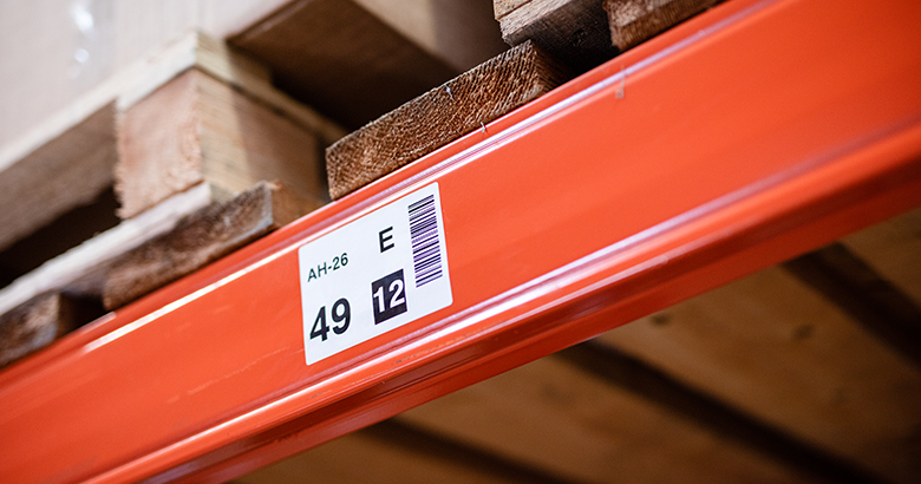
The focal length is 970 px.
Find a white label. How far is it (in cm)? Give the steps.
Pixel: (373, 275)
Opposite edges: (305, 337), (439, 216)
Size in the image = √((439 − 305)² + (337 − 216)²) = 181 px
Actual size ≈ 9.6 cm
Distance from the camera = focal length × actual size / size in the image = 970 × 9.6 / 181 = 51.4 cm
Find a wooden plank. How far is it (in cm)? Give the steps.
Pixel: (439, 116)
Opposite edges: (328, 175), (550, 59)
Size in the image = √((550 − 328)² + (175 − 59)²) = 250 px
Actual size ≈ 13.8 cm
Distance from the camera = focal length × actual size / size in the image = 970 × 13.8 / 250 = 53.5 cm
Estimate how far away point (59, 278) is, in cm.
67.6
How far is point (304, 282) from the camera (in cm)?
54.5
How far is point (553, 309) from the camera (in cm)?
45.7
